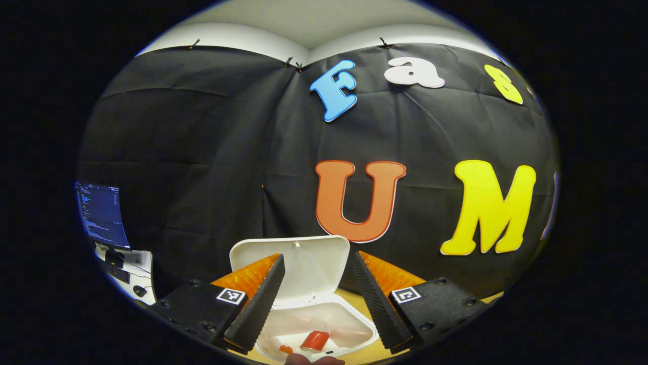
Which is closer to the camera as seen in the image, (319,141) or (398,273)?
(398,273)

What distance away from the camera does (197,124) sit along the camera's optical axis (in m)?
0.487

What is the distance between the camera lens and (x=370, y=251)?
17.40 inches

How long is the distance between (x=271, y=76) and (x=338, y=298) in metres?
1.047

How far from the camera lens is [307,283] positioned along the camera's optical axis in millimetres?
229

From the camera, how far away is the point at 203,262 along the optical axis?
529 millimetres

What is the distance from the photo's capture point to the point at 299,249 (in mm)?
204

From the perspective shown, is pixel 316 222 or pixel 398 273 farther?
pixel 316 222

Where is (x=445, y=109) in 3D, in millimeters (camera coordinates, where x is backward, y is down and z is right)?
(-336, -266, 375)

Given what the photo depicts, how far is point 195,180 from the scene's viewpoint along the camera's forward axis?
517 millimetres

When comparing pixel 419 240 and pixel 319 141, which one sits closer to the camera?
pixel 419 240

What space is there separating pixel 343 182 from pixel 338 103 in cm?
35.7

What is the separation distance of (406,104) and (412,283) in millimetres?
550

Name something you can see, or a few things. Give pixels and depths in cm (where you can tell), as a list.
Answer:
- can (315, 340)
- lid (303, 263): 21.5 cm

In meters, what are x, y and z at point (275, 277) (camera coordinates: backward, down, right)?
(-0.103, 0.080, -0.037)

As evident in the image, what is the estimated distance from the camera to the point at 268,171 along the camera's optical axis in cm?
68.3

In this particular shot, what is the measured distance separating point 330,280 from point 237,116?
0.757 meters

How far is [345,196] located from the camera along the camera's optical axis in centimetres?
50.0
